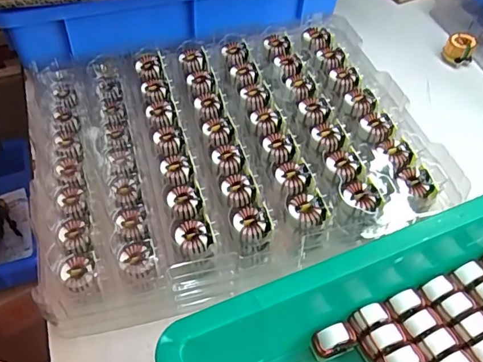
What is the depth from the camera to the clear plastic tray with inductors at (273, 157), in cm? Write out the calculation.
Edge pixels: (36, 262), (466, 179)
Actual size across the line of sight: about 35.9 cm
Size in pixels = sqrt((466 - 36)^2 + (262 - 179)^2) = 438 px
Focal length: about 460 px
Distance = focal length * actual size / size in pixels = 460 * 35.9 / 438 = 37.7 cm
